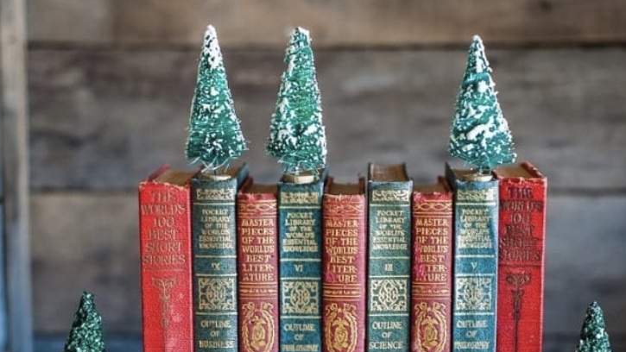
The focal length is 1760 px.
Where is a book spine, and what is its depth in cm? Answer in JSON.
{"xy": [474, 346], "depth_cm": 74.0}
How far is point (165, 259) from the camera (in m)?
0.73
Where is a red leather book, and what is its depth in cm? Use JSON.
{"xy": [260, 344], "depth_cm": 74.0}
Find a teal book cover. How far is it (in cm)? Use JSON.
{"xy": [217, 336], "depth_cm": 73.9}
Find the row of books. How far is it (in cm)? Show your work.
Location: (343, 336)
Edges: (146, 336), (540, 336)
Span in the image = 540 - 146 = 394 px
True span ~ 16.6 cm
Distance from the camera = focal length * true span / span in the image = 1760 * 16.6 / 394 = 74.2 cm
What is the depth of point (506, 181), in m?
0.73
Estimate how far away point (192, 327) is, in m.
0.74
